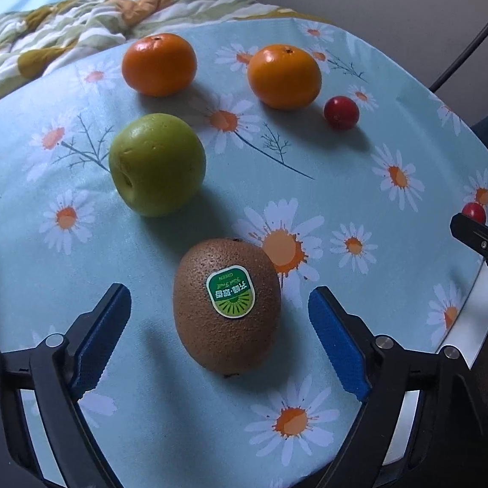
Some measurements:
If someone who confuses left with right were asked to point at the object on the right here, which would they point at, the kiwi or the small red fruit seen at (x=342, y=112)?
Answer: The kiwi
Would a camera move just long enough to touch the small red fruit seen at (x=342, y=112) be too short to touch the kiwi?
Answer: No
If the image is turned a quarter turn clockwise, does the kiwi end up higher or lower than the small red fruit seen at (x=342, y=112)?
Answer: Higher
If the camera focused exactly on the green apple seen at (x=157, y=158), would the small red fruit seen at (x=342, y=112) be blurred because it lies behind the focus or in front of the focus?
Answer: Behind the focus
